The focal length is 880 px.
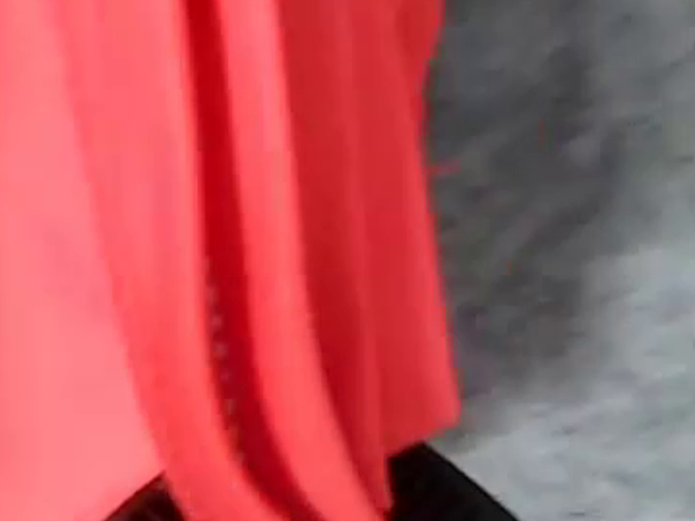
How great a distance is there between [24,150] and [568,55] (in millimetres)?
80

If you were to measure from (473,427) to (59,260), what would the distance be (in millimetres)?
77

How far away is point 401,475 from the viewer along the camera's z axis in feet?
0.38

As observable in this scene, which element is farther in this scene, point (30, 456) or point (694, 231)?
point (30, 456)

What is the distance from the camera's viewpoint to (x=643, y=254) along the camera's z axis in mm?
140

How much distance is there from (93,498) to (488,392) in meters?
0.07

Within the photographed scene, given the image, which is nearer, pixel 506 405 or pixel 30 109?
pixel 30 109

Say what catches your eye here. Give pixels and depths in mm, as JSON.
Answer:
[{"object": "red shirt", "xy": [18, 260], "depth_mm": 142}]

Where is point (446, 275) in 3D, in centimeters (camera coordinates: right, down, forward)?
(1.6, 0.3, 14.4)

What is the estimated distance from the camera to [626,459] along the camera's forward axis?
159mm

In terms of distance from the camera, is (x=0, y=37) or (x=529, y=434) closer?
(x=0, y=37)

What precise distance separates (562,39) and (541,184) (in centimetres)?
2.2

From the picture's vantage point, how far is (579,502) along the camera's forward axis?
16.4 cm

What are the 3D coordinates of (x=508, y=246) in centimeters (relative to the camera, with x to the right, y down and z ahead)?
(2.6, -0.2, 14.1)

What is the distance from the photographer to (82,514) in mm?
159

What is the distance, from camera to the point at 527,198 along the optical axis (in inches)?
5.39

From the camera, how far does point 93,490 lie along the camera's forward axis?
0.517 ft

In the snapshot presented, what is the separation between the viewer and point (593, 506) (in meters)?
0.16
